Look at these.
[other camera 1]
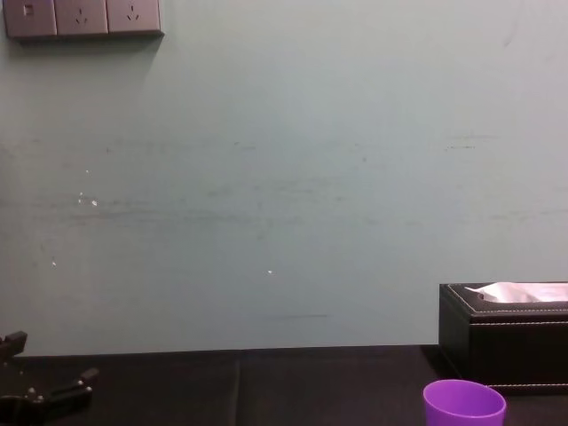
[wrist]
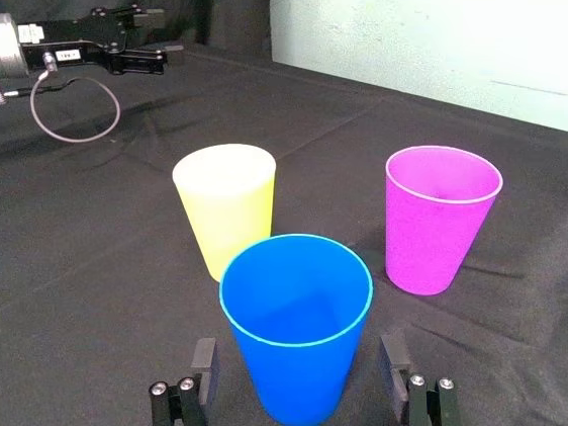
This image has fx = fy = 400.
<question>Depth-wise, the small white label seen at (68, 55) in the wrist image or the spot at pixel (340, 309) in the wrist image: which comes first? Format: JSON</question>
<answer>{"value": "spot at pixel (340, 309) in the wrist image"}</answer>
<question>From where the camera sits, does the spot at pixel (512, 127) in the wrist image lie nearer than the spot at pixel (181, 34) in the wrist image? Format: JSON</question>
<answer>{"value": true}</answer>
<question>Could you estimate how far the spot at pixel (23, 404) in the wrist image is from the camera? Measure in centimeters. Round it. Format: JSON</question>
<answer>{"value_cm": 21}</answer>
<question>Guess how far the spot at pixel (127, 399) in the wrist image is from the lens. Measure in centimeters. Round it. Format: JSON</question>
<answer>{"value_cm": 21}</answer>
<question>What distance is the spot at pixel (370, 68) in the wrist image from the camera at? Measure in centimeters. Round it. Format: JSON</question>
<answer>{"value_cm": 90}</answer>
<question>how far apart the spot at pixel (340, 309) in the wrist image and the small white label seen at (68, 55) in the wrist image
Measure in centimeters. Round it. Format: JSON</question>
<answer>{"value_cm": 36}</answer>
